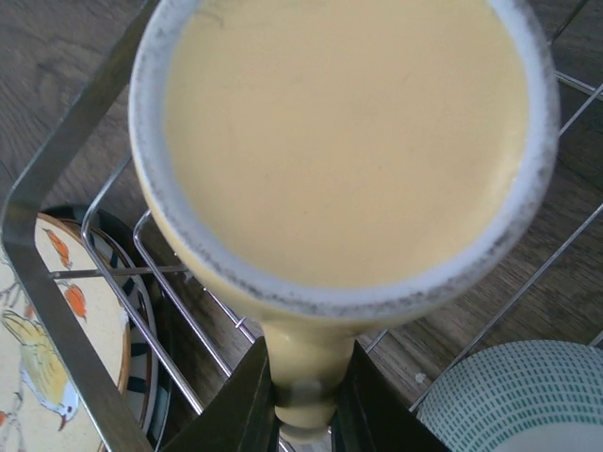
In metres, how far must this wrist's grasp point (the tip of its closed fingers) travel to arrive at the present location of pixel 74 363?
0.088

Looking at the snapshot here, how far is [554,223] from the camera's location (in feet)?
0.580

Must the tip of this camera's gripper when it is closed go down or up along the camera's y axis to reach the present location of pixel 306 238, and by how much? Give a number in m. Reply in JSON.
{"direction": "up", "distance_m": 0.033}

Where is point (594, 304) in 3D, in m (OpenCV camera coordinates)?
(0.134, 0.036, 0.165)

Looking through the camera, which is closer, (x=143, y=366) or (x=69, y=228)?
(x=143, y=366)

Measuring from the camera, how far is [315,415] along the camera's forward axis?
0.267ft

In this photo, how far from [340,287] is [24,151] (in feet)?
1.354

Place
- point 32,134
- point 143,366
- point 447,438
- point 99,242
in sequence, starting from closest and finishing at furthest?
1. point 447,438
2. point 143,366
3. point 99,242
4. point 32,134

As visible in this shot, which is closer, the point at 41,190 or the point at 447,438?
the point at 447,438

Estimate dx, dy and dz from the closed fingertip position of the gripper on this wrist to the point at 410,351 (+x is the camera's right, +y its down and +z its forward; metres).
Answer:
(0.056, 0.031, 0.095)

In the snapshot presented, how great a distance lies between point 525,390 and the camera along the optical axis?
0.120m

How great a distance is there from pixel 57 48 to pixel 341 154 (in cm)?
42.9

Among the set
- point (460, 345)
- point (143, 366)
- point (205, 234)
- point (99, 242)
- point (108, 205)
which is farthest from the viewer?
point (108, 205)

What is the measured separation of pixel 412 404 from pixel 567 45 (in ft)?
0.664

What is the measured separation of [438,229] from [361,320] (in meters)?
0.016

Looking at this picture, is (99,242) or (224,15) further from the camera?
(99,242)

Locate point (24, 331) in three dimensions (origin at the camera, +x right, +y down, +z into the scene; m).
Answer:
(-0.191, 0.074, 0.253)

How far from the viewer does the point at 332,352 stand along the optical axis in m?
0.063

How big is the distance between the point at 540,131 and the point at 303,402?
65 millimetres

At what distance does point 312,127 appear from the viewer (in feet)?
0.170

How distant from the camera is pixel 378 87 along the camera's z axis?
5.2 centimetres

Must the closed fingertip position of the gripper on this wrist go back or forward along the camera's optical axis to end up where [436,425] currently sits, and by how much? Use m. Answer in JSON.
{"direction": "forward", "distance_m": 0.039}

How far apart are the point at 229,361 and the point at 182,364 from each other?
3.6 centimetres

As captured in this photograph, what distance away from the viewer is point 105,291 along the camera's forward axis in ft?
0.737

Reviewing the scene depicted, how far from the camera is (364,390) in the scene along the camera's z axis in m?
0.064

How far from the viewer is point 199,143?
0.169ft

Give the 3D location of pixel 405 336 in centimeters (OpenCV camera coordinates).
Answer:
(5.6, 5.8, 19.2)
